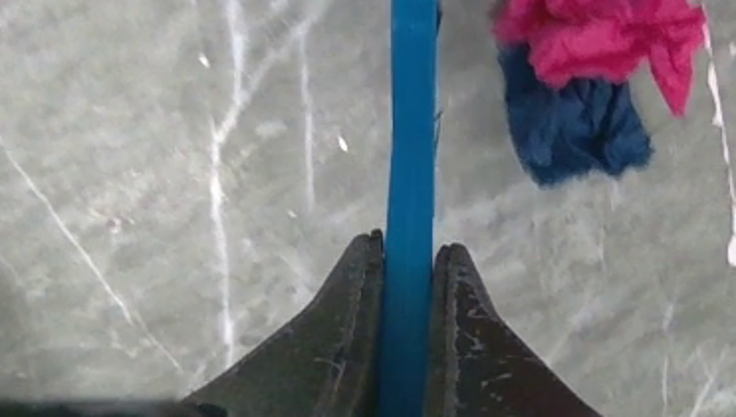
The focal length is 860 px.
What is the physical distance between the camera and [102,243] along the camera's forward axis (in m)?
0.288

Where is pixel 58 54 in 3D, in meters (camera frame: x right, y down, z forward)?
(-0.091, -0.046, 0.260)

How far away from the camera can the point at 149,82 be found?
265 mm

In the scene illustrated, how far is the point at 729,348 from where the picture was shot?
12.86 inches

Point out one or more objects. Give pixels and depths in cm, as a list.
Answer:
- brush (413, 32): 14.5 cm
- scraps (608, 12): 23.4 cm

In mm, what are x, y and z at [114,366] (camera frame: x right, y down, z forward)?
(-86, 54, 308)

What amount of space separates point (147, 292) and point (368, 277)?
18.9 cm

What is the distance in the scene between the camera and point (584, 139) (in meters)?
0.263

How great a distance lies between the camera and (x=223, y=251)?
0.292m

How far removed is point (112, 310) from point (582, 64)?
0.175 metres

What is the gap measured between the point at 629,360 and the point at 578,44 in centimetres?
14.5

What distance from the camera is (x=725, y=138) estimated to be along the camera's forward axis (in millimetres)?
287

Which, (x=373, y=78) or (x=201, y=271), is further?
(x=201, y=271)

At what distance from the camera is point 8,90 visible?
0.866 feet

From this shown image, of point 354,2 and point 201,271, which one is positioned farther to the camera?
point 201,271

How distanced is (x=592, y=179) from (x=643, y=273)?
45 mm

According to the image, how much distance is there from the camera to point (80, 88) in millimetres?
265

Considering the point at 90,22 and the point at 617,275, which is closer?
the point at 90,22
